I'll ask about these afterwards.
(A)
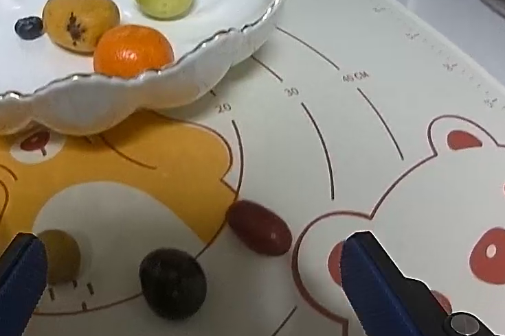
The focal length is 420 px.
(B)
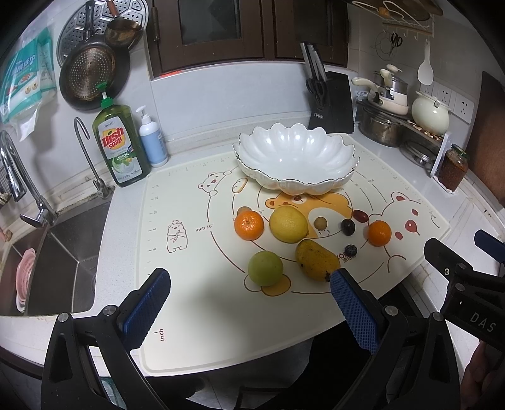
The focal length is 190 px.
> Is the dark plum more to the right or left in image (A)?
Left
